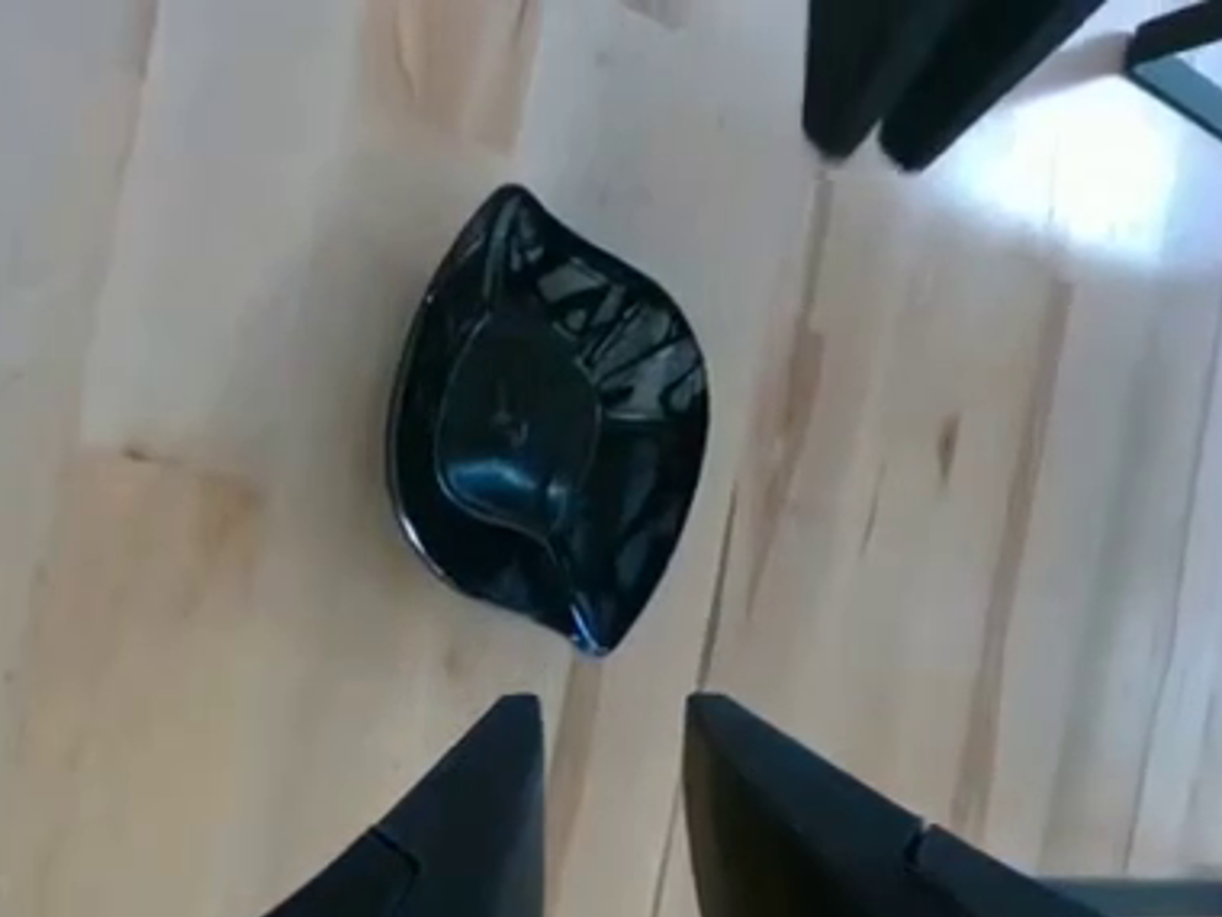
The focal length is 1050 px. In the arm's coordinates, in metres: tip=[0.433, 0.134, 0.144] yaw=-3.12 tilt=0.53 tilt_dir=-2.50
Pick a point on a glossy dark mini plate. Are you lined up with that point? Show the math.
Glossy dark mini plate: pixel (548, 435)
Spot straight below the gripper: (304, 615)
Gap right in the picture ≈ 0.054 m
Gap up in the picture ≈ 0.042 m
Picture right, in the arm's axes = (cos(yaw), sin(yaw)) = (cos(-3.12), sin(-3.12)) = (-1.000, -0.022)
Picture up, in the arm's axes = (-sin(yaw), cos(yaw)) = (0.022, -1.000)
Move = gap right · picture right + gap up · picture up = 0.054 · (-1.000, -0.022) + 0.042 · (0.022, -1.000) = (-0.053, -0.043) m
Goal = tip + move = (0.433, 0.134) + (-0.053, -0.043) = (0.380, 0.091) m
Distance to move = √((-0.053)² + (-0.043)²) = 0.068 m
Lined up (within 0.02 m)? 0.068 ≥ 0.02, so no
